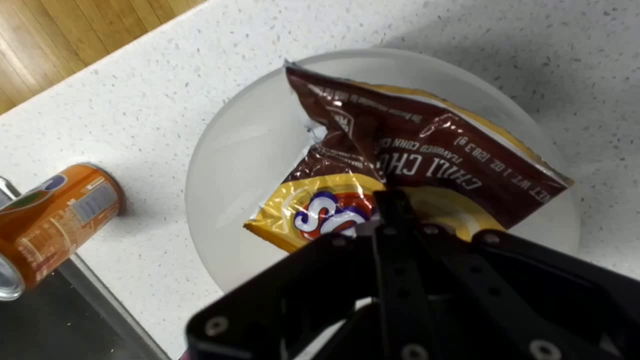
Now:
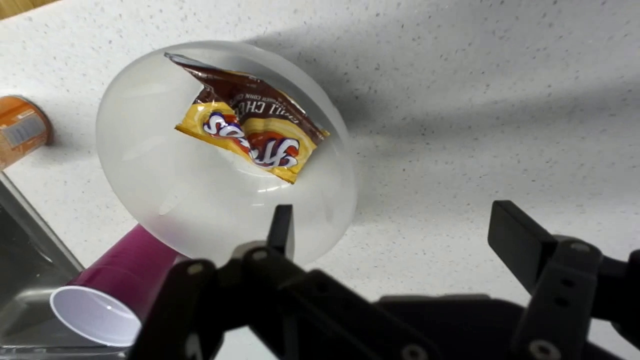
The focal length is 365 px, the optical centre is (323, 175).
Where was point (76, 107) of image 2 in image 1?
[150, 168]
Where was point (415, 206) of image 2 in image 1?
[597, 247]
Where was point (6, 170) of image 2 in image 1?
[78, 250]
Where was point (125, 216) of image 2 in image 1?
[209, 289]
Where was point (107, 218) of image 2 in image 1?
[187, 292]
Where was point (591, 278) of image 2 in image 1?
on the gripper
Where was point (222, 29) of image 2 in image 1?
[326, 45]
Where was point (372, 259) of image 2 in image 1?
hidden
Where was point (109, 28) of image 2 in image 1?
[185, 67]
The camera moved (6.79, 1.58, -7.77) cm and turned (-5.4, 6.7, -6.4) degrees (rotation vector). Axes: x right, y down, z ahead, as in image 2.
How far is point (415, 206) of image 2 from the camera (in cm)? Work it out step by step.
In image 1: (597, 247)
Lens distortion: small
Without the rotation = (597, 247) rotated by (5.4, -6.7, 6.4) degrees = (525, 233)
Parallax in x = 525 - 415 = 110 px
Pixels from centre = 525 - 323 = 202 px
Depth = (focal length * move right - pixels from centre * move ahead) / parallax = (365 * 6.79 - 202 * (-7.77)) / 110 = (2478.35 - (-1569.54)) / 110 = 4047.89 / 110 = 36.8 cm
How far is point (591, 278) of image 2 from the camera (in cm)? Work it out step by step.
In image 1: it moves with the camera, so can't triangulate
Estimated depth ≈ 9.0 cm
